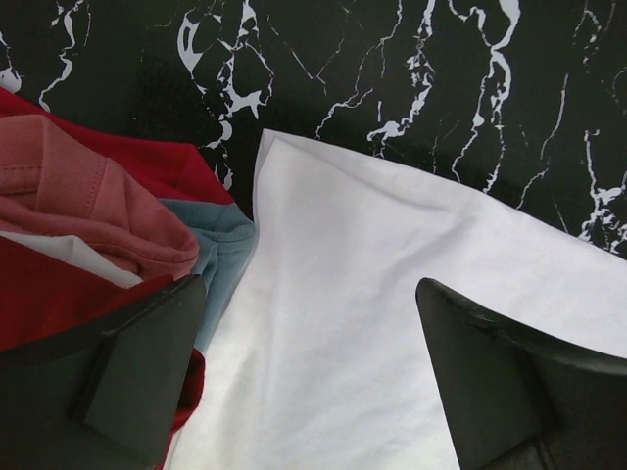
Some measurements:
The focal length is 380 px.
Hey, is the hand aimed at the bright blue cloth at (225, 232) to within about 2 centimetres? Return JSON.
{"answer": false}

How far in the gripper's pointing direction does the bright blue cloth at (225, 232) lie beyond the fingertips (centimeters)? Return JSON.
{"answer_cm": 3.4}

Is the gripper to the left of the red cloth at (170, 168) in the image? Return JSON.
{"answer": false}

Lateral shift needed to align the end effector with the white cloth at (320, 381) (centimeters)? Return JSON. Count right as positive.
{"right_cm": 0.5}

